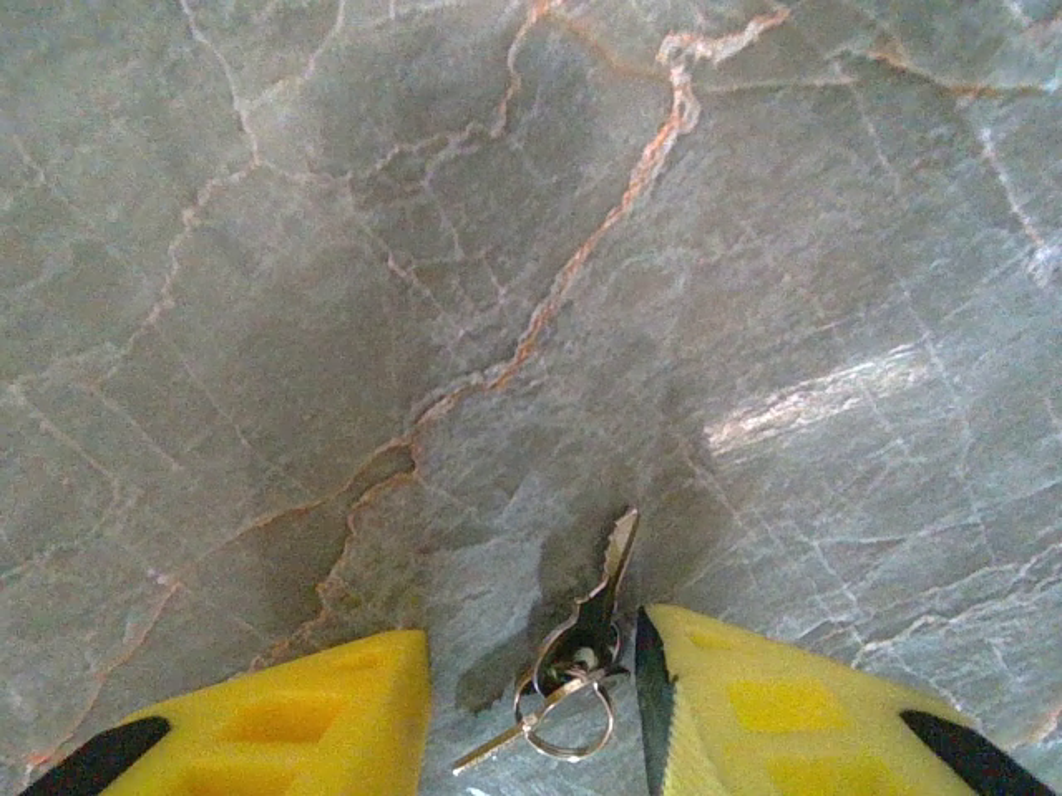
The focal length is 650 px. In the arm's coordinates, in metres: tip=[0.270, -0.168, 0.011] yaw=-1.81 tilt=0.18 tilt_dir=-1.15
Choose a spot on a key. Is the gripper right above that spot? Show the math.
Key: pixel (618, 548)
Going straight down, the gripper lands at: (530, 636)
Error right in the picture ≈ 0.012 m
Error up in the picture ≈ 0.014 m
Picture right, in the arm's axes = (cos(yaw), sin(yaw)) = (cos(-1.81), sin(-1.81)) = (-0.237, -0.972)
Picture up, in the arm's axes = (-sin(yaw), cos(yaw)) = (0.972, -0.237)
Move = error right * picture right + error up * picture up = 0.012 * (-0.237, -0.972) + 0.014 * (0.972, -0.237) = (0.011, -0.015) m
Goal = tip + move = (0.270, -0.168) + (0.011, -0.015) = (0.281, -0.183) m
Distance to move = sqrt(0.011^2 + (-0.015)^2) = 0.019 m
Lined up (within 0.02 m)? 0.019 < 0.02, so yes
